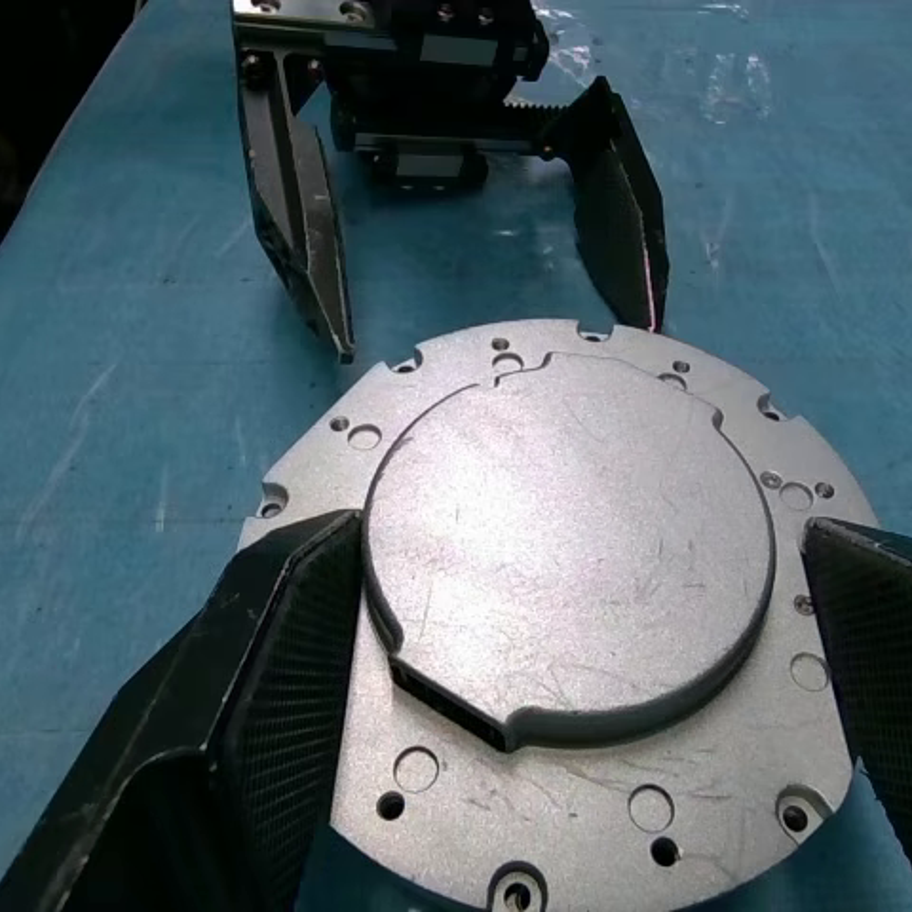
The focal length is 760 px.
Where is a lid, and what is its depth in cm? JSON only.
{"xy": [572, 551], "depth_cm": 9.6}
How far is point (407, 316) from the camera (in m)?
0.197
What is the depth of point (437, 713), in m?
0.088
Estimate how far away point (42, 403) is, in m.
0.177
